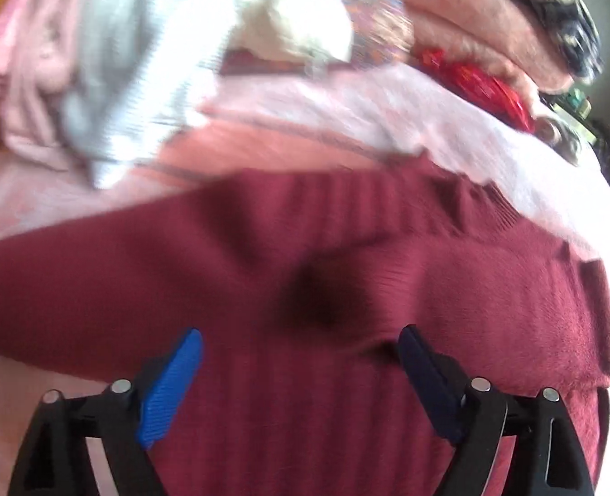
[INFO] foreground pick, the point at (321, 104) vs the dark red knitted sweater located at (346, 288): The dark red knitted sweater located at (346, 288).
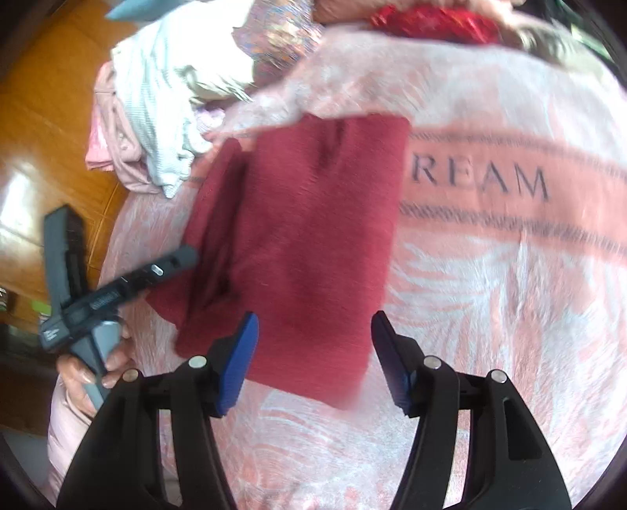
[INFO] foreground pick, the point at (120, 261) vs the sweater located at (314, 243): The sweater located at (314, 243).
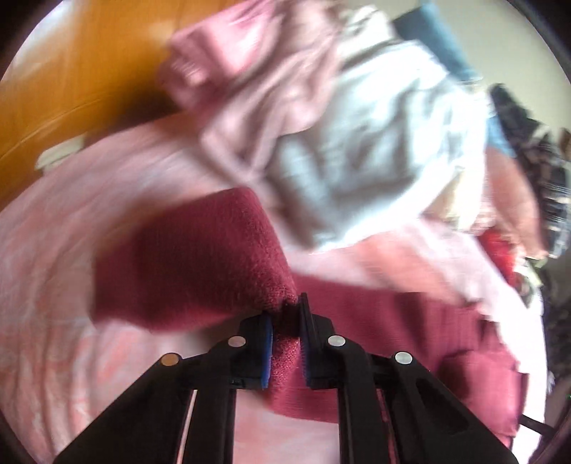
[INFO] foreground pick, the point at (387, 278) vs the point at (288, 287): The point at (288, 287).
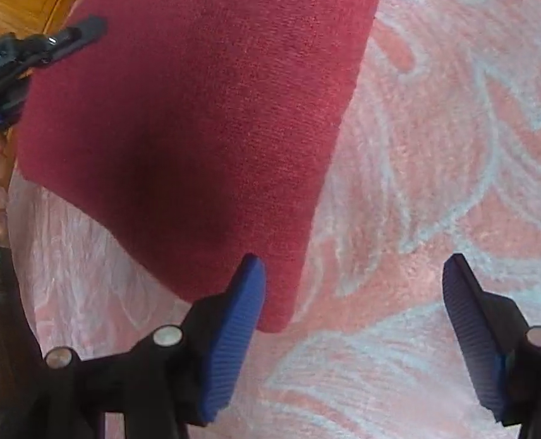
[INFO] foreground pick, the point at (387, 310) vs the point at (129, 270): The point at (387, 310).
